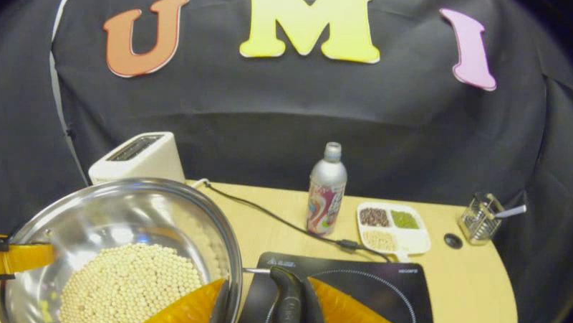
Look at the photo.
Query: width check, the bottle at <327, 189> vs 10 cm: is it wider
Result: no
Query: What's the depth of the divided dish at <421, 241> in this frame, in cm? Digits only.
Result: 38.2
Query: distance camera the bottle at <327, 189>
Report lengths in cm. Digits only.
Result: 37.7
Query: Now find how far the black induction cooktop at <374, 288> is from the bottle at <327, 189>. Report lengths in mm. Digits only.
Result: 199
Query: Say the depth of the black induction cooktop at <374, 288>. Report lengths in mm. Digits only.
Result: 281
